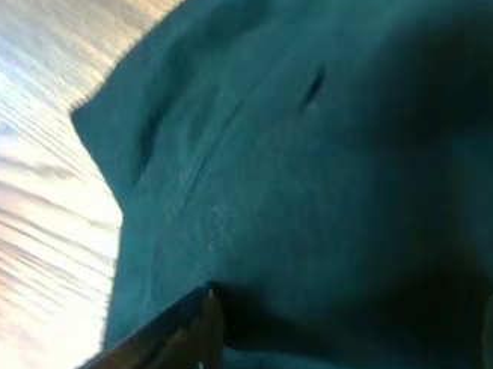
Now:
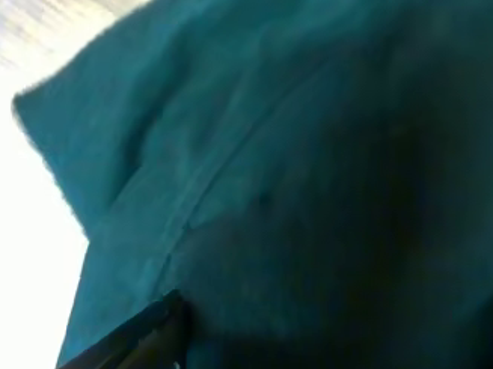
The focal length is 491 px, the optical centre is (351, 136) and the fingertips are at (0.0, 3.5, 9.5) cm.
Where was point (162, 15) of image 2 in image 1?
[162, 33]
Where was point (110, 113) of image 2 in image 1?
[129, 115]
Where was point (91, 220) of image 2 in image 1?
[123, 198]
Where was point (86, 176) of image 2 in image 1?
[117, 165]
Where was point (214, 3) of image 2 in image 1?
[195, 23]
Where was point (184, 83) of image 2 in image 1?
[184, 89]
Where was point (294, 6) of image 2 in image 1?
[261, 17]
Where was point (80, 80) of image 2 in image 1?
[109, 88]
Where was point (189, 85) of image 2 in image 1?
[187, 90]
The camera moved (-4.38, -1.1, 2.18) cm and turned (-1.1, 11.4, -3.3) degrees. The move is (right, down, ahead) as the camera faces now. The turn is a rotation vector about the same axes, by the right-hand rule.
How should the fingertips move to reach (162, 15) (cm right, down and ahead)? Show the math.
Match in image 1: (162, 33)
Lens distortion: small
With the camera's turn undone = (162, 33) rotated by (1.1, -11.4, 3.3) degrees = (45, -3)
Disparity in x = 45 - 162 = -117 px
Pixels from centre = 45 - 351 = -306 px
Depth = (focal length × move right - pixels from centre × move ahead) / disparity = (491 × (-4.38) - (-306) × 2.18) / (-117) = (-2150.58 - (-667.08)) / (-117) = -1483.5 / (-117) = 12.7 cm
Right of the camera = (x - centre x) × depth / focal length = (162 - 351) × 12.7 / 491 = -4.9 cm
Down from the camera = (y - centre y) × depth / focal length = (15 - 136) × 12.7 / 491 = -3.1 cm
From the fingertips = (right, down, depth) - fingertips = (-4.9, -3.1, 12.7) - (0.0, 3.5, 9.5) = (-4.9, -6.6, 3.2) cm
Would closing now pinch that exact spot? no
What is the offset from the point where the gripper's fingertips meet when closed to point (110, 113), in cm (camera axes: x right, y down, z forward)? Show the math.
Match in image 1: (129, 115)
Lens distortion: small
With the camera's turn undone = (129, 115) rotated by (1.1, -11.4, 3.3) degrees = (0, 85)
Disparity in x = 0 - 110 = -110 px
Pixels from centre = 0 - 351 = -351 px
Depth = (focal length × move right - pixels from centre × move ahead) / disparity = (491 × (-4.38) - (-351) × 2.18) / (-110) = (-2150.58 - (-765.18)) / (-110) = -1385.4 / (-110) = 12.6 cm
Right of the camera = (x - centre x) × depth / focal length = (110 - 351) × 12.6 / 491 = -6.2 cm
Down from the camera = (y - centre y) × depth / focal length = (113 - 136) × 12.6 / 491 = -0.6 cm
From the fingertips = (right, down, depth) - fingertips = (-6.2, -0.6, 12.6) - (0.0, 3.5, 9.5) = (-6.2, -4.1, 3.1) cm
Would closing now pinch that exact spot? no
